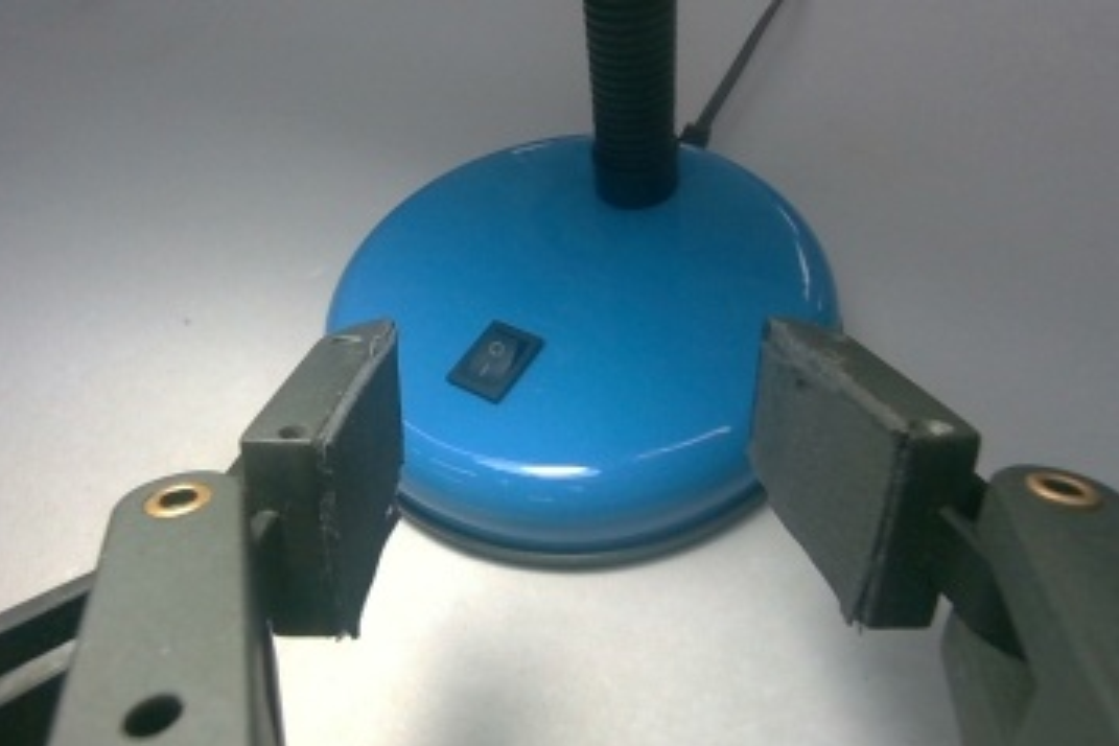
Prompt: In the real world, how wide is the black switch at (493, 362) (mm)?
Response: ~19 millimetres

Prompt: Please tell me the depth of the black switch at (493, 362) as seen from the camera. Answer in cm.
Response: ~16.2 centimetres

